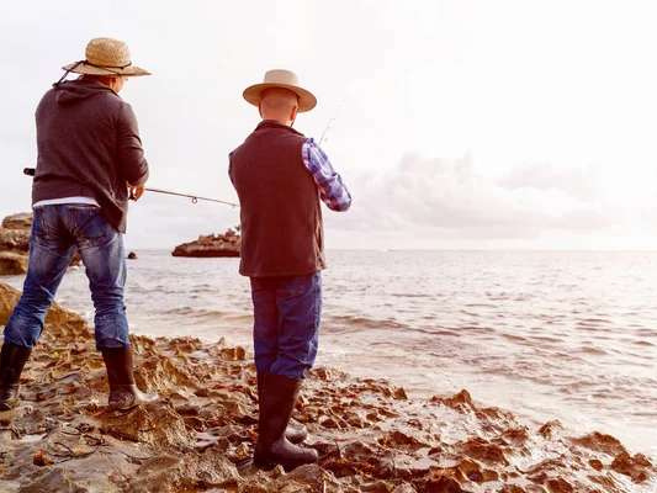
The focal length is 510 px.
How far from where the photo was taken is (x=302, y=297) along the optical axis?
3.06 m

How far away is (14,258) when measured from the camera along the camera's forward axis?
2943cm

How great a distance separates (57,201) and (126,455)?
175cm

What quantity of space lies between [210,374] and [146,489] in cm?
338

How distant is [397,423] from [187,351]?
13.8ft

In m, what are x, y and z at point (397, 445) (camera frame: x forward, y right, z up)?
(3.87, 0.52, -1.51)

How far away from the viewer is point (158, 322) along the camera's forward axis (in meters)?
12.8

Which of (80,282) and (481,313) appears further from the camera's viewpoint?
(80,282)

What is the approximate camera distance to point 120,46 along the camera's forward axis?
373 centimetres

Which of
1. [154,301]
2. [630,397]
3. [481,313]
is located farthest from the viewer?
[154,301]

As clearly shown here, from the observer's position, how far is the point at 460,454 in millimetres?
3701

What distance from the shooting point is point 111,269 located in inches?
143

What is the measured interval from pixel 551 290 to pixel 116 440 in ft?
71.1

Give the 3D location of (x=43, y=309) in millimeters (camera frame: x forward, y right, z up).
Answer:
(3789, -2109, -471)

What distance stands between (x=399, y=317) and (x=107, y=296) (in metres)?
9.90

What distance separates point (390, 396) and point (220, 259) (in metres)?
75.2

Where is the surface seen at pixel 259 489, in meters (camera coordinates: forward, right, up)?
(2.64, -0.36, -1.26)

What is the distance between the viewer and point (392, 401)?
550cm

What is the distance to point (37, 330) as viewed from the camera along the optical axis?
3.78 metres

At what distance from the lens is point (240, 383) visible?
18.0ft

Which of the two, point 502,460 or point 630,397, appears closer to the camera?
point 502,460

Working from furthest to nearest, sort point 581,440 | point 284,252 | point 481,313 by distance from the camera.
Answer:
point 481,313 → point 581,440 → point 284,252
